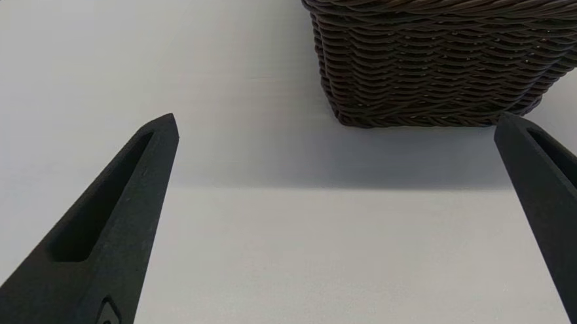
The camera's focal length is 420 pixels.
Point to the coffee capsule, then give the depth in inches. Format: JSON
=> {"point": null, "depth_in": null}
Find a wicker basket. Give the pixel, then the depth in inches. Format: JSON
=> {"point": [448, 35], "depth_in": 8}
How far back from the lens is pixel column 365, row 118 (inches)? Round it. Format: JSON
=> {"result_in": 11}
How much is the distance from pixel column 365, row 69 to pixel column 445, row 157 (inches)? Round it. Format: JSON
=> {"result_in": 3}
